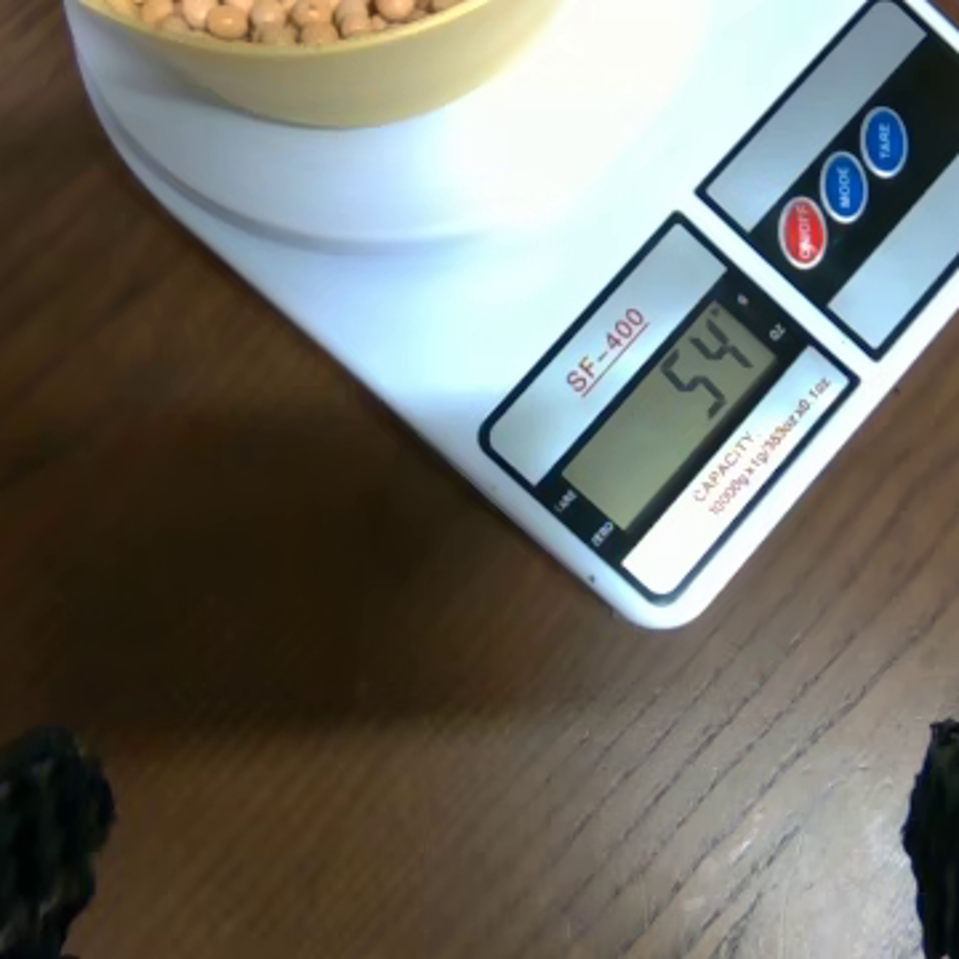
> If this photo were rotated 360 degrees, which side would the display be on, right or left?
right
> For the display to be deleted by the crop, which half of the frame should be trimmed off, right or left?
right
